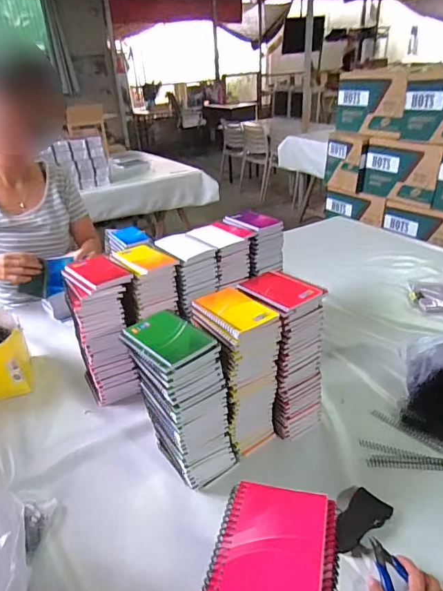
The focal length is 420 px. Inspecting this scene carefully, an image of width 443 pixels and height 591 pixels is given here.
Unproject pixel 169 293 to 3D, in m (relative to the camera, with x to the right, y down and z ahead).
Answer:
(-0.106, -0.002, 0.865)

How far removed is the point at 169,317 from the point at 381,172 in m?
1.820

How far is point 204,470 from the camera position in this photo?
67.5cm

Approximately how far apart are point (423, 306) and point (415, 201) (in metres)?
1.081

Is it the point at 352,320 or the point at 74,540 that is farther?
the point at 352,320

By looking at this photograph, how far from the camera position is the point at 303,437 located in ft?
2.502

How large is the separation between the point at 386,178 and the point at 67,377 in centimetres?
179.5

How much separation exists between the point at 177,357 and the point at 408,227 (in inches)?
72.68

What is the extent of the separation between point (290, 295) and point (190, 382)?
226 mm

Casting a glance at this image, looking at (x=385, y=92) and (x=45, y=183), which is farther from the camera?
(x=385, y=92)

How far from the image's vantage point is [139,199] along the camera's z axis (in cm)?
262.6

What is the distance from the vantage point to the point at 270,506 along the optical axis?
355mm

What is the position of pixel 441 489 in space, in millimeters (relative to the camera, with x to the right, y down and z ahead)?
(349, 309, 642)

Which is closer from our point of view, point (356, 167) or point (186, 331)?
point (186, 331)

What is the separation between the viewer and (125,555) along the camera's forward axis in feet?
1.920

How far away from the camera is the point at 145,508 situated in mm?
674

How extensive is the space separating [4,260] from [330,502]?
997 millimetres

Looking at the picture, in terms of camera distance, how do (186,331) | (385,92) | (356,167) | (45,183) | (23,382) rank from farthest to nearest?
(356,167) → (385,92) → (45,183) → (23,382) → (186,331)

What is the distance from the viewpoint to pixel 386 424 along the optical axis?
77.5cm

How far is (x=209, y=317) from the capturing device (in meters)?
0.657

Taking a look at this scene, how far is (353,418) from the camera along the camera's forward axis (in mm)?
796

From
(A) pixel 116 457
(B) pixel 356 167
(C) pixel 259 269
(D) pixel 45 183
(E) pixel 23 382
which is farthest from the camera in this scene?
(B) pixel 356 167

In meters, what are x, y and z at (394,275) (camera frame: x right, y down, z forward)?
(0.548, -0.059, 1.336)
